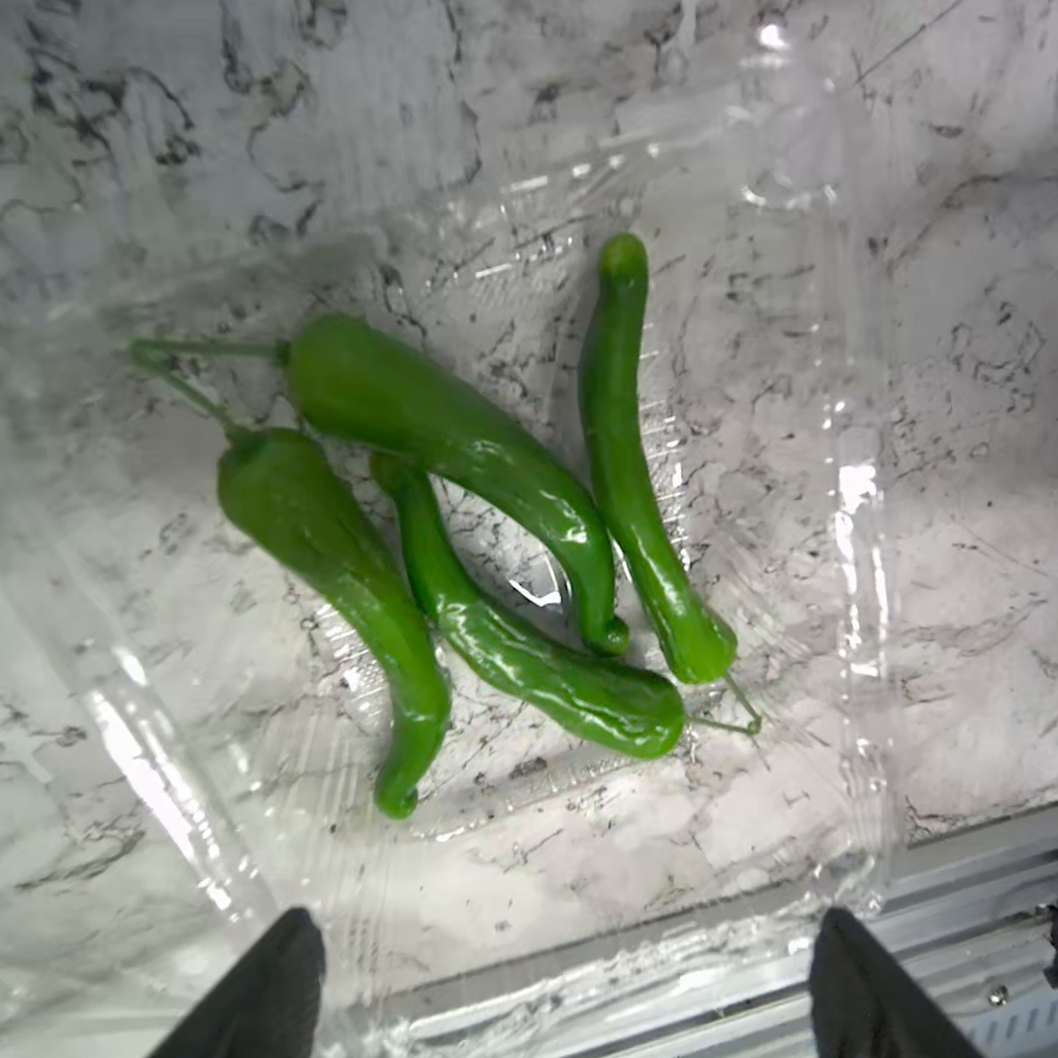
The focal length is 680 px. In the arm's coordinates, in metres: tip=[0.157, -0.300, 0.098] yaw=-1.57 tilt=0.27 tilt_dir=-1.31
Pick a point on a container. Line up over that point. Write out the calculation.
Container: at (860, 487)
Going straight down, the gripper lands at: (472, 676)
Gap right in the image ≈ 0.110 m
Gap up in the image ≈ 0.027 m
Image right, in the arm's axes = (cos(yaw), sin(yaw)) = (cos(-1.57), sin(-1.57)) = (0.001, -1.000)
Image up, in the arm's axes = (-sin(yaw), cos(yaw)) = (1.000, 0.001)
Move = gap right * image right + gap up * image up = 0.110 * (0.001, -1.000) + 0.027 * (1.000, 0.001) = (0.027, -0.110) m
New position = tip + move = (0.157, -0.300) + (0.027, -0.110) = (0.184, -0.410) m
Distance to move = sqrt(0.027^2 + (-0.110)^2) = 0.113 m
Lined up before moving (within 0.02 m)? 0.113 >= 0.02, so no
